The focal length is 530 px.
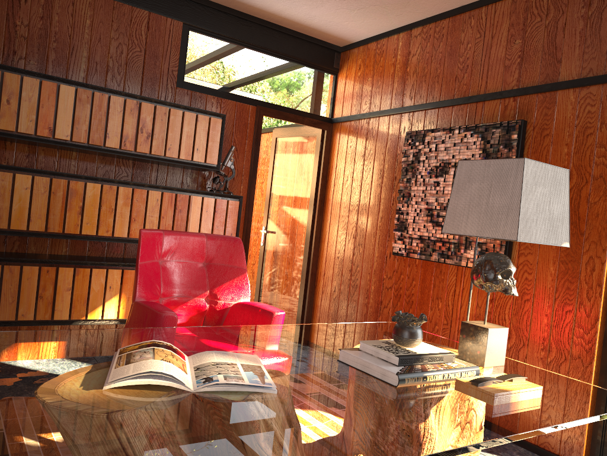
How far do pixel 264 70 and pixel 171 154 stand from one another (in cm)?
117

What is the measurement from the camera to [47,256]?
3.22 m

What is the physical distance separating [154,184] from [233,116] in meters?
0.93

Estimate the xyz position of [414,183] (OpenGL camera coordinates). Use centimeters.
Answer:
(75, 30, -357)

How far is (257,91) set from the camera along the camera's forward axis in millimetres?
4108

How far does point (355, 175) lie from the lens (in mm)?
4201

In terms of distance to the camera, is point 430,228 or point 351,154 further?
point 351,154

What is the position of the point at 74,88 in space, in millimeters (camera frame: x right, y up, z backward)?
(-1331, 810, -3062)

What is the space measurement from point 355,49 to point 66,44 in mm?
2198

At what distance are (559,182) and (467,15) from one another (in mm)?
1981

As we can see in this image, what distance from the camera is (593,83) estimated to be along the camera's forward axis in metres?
2.67

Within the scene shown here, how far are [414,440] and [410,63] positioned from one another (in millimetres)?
3162

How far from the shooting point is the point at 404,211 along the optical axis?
3.63 meters

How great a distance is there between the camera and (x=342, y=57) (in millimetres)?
4472

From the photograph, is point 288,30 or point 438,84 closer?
point 438,84

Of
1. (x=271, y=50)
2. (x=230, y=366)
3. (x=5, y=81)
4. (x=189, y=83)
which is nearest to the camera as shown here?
(x=230, y=366)

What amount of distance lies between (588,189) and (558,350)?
0.84 meters

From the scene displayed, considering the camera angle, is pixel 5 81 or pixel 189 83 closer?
pixel 5 81

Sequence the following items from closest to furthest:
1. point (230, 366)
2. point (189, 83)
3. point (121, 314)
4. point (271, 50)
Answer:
point (230, 366)
point (121, 314)
point (189, 83)
point (271, 50)

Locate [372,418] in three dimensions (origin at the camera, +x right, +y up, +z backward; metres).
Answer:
(0.16, -0.45, -1.25)

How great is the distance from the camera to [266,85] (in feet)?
13.6

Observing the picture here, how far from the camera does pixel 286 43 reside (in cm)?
419

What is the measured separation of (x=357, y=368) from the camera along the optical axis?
1.66 meters
